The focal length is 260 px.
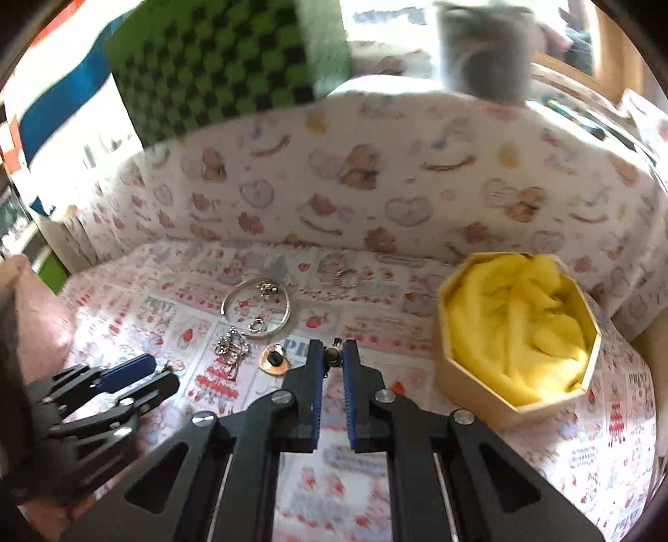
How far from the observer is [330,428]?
0.458 feet

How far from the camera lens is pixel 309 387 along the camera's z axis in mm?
87

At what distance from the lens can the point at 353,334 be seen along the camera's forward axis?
18.3 centimetres

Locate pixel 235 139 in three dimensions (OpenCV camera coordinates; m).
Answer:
(-0.078, -0.114, 0.172)

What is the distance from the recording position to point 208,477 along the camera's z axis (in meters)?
0.049

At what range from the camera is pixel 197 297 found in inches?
8.78

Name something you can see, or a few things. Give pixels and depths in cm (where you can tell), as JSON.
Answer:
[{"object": "grey tub", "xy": [484, 50]}, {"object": "dark stone", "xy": [274, 360], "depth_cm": 17.6}, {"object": "green checkered box", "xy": [217, 71]}, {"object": "octagonal box", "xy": [472, 392], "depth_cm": 11.4}, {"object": "silver bangle", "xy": [256, 309]}, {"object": "ring", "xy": [347, 278]}]

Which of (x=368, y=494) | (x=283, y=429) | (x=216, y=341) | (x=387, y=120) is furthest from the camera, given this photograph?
(x=216, y=341)

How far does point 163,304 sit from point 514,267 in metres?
0.318

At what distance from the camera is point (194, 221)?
0.261 meters

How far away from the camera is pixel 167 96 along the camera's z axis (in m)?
0.121

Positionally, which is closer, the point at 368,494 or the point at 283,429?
the point at 283,429

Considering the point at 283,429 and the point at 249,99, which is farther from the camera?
the point at 249,99

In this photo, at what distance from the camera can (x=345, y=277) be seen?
0.220 meters

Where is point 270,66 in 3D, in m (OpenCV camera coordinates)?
(-0.036, -0.123, 0.104)

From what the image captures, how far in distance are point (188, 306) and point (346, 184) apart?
0.180m

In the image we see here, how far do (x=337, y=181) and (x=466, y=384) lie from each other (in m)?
0.164

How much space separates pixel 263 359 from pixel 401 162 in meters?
0.172
